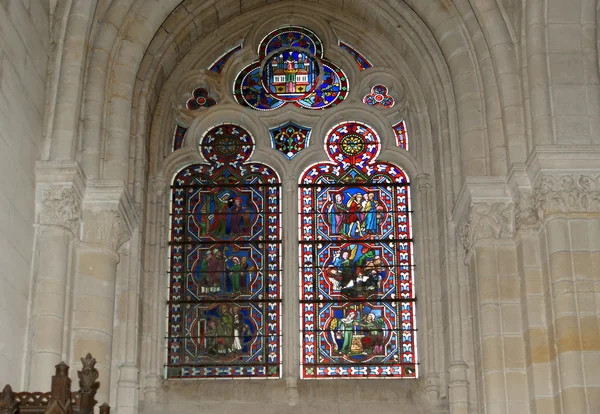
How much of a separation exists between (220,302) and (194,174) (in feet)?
7.52

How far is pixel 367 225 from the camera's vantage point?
18016 mm

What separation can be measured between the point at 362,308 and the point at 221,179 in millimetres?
3139

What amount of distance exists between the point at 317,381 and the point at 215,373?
150cm

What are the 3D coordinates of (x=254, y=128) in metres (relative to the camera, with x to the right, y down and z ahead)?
(-0.74, -1.27, 18.83)

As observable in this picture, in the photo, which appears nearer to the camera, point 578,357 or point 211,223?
point 578,357

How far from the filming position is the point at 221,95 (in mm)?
19109

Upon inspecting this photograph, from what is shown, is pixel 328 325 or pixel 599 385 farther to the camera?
pixel 328 325

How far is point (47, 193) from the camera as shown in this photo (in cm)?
1452

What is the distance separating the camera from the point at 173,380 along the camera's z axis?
16734mm

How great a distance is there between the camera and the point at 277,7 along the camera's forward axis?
64.1ft

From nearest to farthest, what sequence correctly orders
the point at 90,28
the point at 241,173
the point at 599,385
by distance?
1. the point at 599,385
2. the point at 90,28
3. the point at 241,173

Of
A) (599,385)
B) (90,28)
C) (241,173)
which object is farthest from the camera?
(241,173)

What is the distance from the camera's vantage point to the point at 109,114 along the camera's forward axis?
16.0 metres

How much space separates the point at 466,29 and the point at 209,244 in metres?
5.07

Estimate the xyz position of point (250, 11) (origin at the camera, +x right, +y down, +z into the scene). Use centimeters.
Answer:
(-83, -327, 1947)

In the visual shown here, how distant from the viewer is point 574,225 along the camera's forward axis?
14.2 m

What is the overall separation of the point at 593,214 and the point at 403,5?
5.18m

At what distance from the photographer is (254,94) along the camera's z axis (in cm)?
1925

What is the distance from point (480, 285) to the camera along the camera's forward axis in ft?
49.0

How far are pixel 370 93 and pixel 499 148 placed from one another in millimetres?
4152

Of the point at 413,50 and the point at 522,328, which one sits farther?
the point at 413,50

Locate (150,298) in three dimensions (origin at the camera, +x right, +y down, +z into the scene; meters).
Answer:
(-2.20, 1.35, 17.14)
